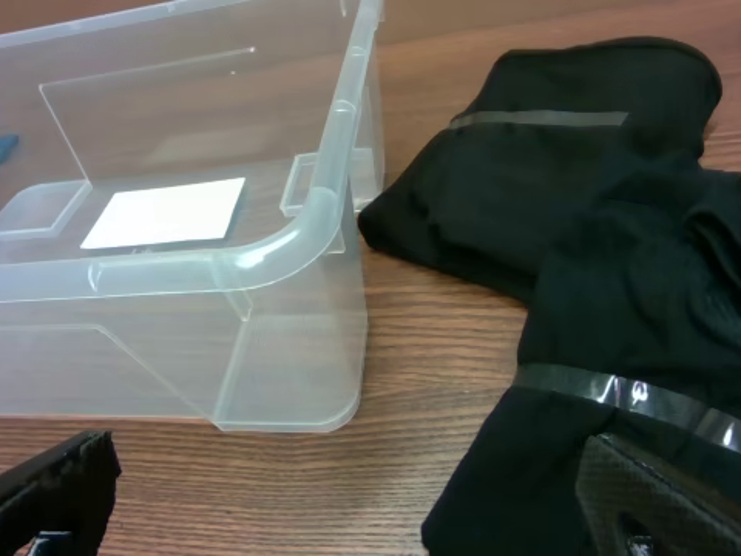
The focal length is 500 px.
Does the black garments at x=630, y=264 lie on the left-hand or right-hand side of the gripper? right
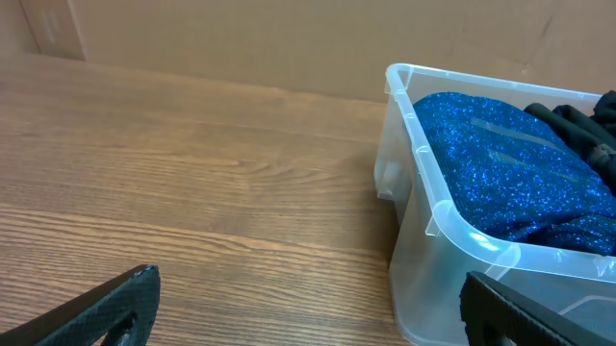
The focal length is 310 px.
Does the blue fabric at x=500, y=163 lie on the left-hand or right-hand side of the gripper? right
